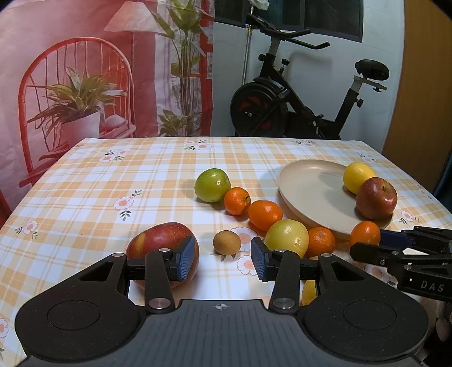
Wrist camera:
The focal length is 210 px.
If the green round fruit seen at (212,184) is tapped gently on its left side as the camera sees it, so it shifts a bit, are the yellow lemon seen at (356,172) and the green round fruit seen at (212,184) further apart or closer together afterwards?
Closer together.

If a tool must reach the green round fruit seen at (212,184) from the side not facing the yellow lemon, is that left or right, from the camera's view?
Left.

